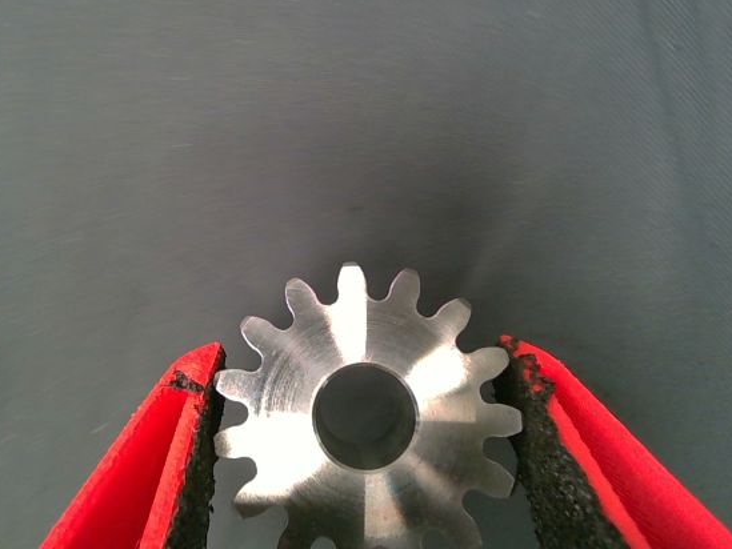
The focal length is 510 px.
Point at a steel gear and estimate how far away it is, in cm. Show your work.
Location: (366, 496)
Endpoints: (244, 406), (506, 406)
Apparent span = 506 - 244 = 262 px
True span ≈ 4.0 cm
Depth = focal length · true span / apparent span = 510 · 4.0 / 262 = 7.8 cm
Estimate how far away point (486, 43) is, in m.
0.135
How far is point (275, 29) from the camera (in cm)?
13.0
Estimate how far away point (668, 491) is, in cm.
6.1
